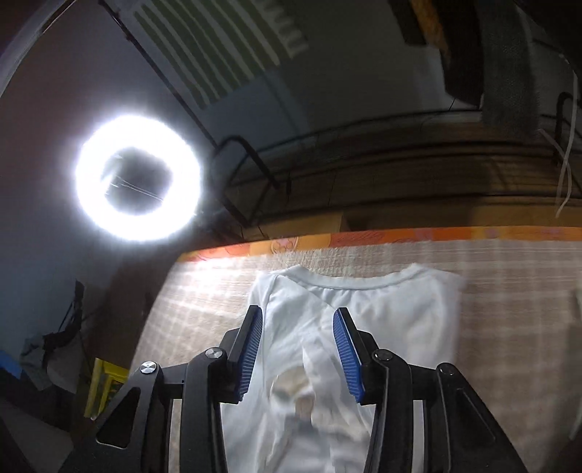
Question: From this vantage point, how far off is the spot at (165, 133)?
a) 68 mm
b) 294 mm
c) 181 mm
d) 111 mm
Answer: b) 294 mm

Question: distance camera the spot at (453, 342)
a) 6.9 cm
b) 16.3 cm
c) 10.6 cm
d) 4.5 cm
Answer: b) 16.3 cm

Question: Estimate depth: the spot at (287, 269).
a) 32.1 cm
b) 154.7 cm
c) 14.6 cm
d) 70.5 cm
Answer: a) 32.1 cm

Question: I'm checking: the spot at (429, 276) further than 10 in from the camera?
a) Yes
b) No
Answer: b) No

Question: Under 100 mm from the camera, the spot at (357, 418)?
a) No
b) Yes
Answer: a) No

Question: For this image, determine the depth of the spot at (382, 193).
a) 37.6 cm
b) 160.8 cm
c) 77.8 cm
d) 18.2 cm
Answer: c) 77.8 cm

